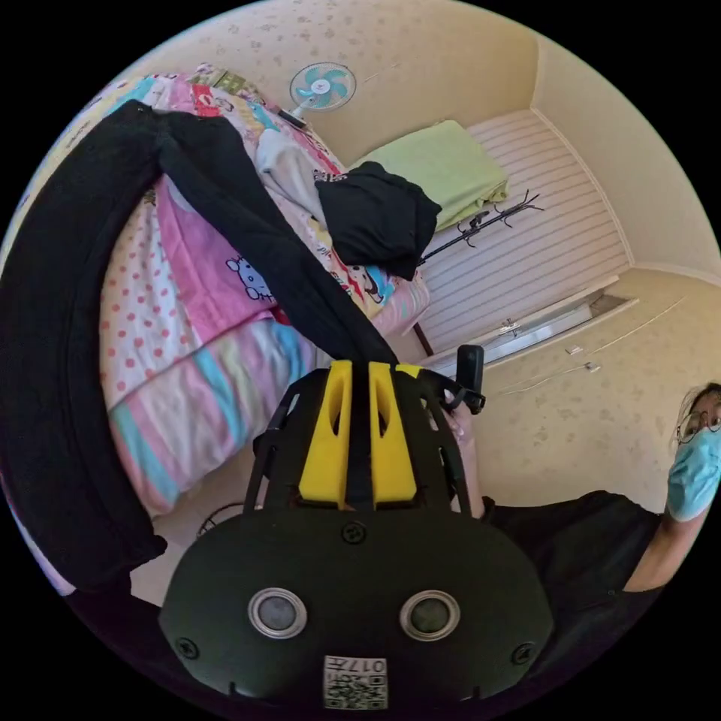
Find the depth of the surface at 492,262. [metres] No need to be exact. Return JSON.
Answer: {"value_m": 1.90}
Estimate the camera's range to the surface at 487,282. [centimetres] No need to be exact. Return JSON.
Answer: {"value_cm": 200}
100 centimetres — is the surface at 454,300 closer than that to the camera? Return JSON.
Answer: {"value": false}
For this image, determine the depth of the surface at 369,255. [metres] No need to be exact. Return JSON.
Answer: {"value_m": 0.56}
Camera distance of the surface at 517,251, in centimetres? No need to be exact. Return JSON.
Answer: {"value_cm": 173}
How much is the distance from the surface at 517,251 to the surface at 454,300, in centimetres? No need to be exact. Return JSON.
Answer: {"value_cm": 93}
